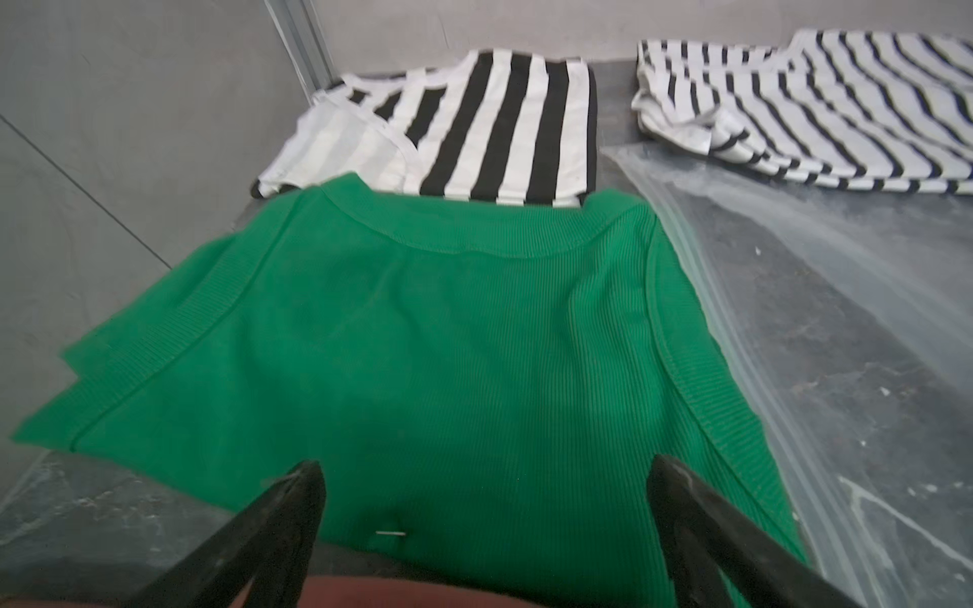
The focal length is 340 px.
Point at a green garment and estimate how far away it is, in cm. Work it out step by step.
Pixel: (478, 353)
Edge pixels: (405, 560), (427, 198)
Apparent size = √((427 − 405)² + (560 − 198)²) = 363 px
Real size ≈ 18.4 cm
Distance from the camera = focal length × real size ÷ apparent size = 340 × 18.4 ÷ 363 = 17.2 cm
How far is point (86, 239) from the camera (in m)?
0.238
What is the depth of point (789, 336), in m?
0.160
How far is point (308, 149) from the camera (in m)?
0.292
